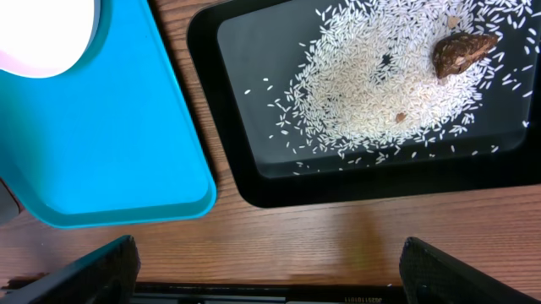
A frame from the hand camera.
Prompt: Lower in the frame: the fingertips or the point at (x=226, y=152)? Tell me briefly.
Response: In the frame, the fingertips appear lower than the point at (x=226, y=152).

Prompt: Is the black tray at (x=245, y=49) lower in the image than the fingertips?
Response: No.

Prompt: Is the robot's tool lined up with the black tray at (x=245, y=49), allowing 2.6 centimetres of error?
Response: No

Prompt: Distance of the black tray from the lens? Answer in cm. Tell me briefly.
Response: 25 centimetres.

